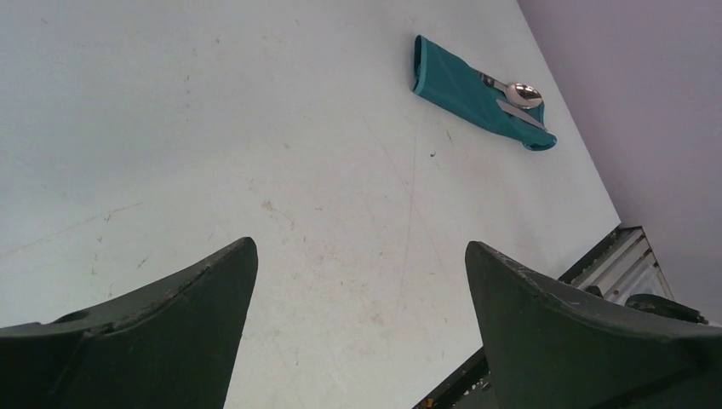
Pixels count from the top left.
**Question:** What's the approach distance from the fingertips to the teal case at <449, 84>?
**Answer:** Looks like 376 millimetres.

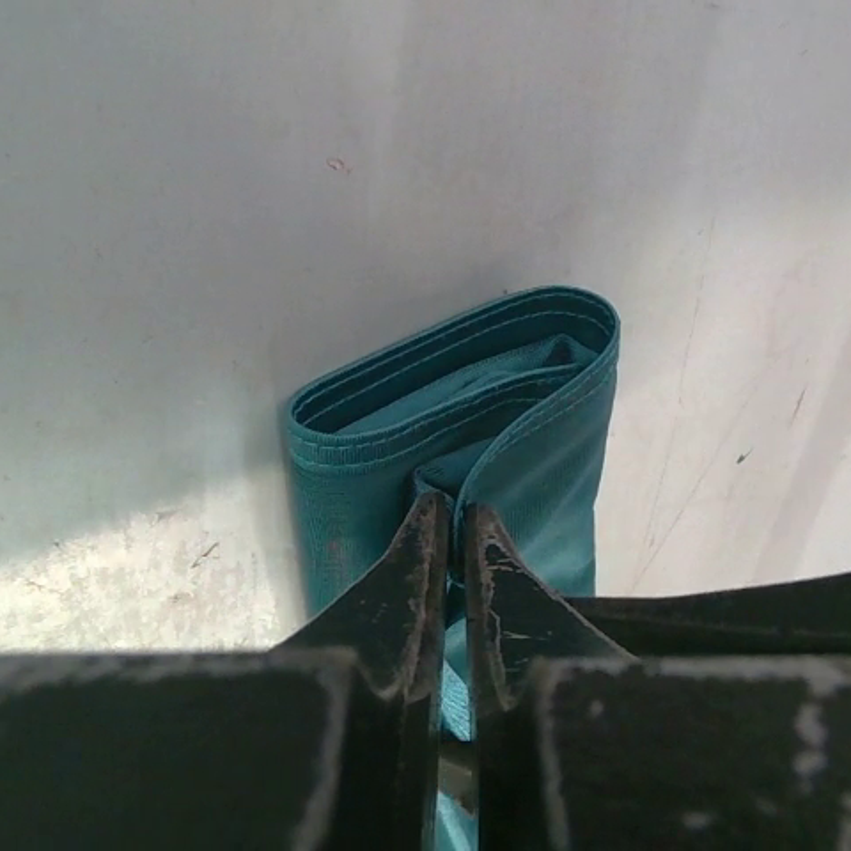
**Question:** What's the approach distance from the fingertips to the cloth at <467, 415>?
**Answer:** Looks like 16 millimetres.

